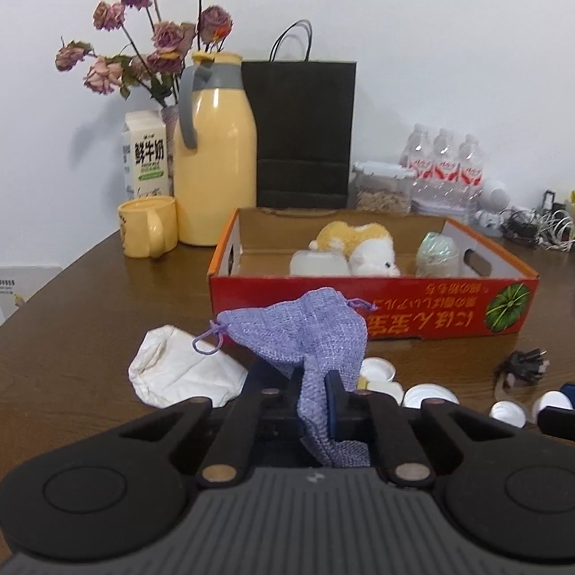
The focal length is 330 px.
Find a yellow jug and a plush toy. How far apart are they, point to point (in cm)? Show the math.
Yellow jug: pixel (214, 134), depth: about 42.5 cm
Plush toy: pixel (367, 246), depth: about 39.3 cm
Gap in the image plane: about 27.4 cm
Depth gap = 42.5 - 39.3 = 3.2 cm
Distance = sqrt(gap in the image plane^2 + depth gap^2) = sqrt(27.4^2 + 3.2^2) = 27.6 cm
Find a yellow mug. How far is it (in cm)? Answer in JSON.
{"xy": [148, 220], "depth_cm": 40.8}
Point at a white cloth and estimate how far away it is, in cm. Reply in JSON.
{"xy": [165, 372], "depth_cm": 23.3}
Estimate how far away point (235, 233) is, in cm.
40.3
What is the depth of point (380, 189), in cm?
59.2
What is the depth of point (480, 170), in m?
0.643
